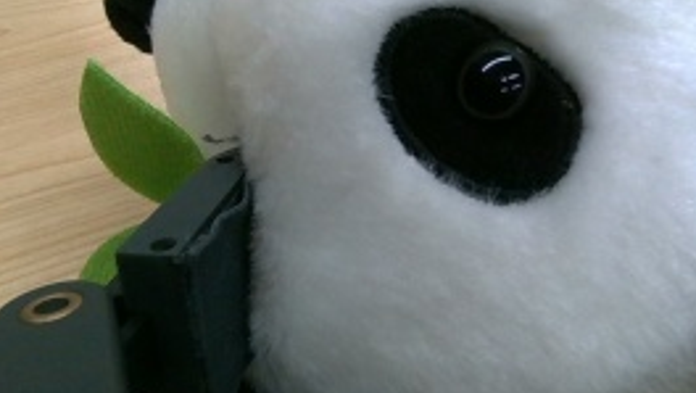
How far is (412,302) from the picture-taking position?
8.1 cm

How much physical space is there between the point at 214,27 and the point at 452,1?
0.036 meters

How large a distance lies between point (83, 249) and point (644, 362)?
135 mm

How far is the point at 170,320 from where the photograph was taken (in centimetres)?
7.1

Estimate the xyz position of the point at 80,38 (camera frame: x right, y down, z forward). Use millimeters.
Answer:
(-89, -54, 204)

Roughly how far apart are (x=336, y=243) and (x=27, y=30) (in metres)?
0.170

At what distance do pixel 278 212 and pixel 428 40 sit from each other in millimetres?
31

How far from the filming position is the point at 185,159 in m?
0.107

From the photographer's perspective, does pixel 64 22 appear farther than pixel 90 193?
Yes

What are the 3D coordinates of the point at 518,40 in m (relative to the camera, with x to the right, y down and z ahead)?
(0.024, -0.022, 0.076)

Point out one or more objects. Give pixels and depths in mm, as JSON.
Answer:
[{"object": "panda plush", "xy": [491, 183], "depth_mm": 79}]

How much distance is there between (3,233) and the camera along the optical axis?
15.8 cm

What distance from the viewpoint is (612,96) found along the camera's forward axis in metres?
0.073

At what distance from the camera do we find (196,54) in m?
0.095

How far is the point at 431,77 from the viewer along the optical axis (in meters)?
0.080

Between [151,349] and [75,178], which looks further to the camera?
[75,178]

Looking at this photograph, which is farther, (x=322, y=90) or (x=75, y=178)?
(x=75, y=178)

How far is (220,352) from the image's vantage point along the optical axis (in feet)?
0.249
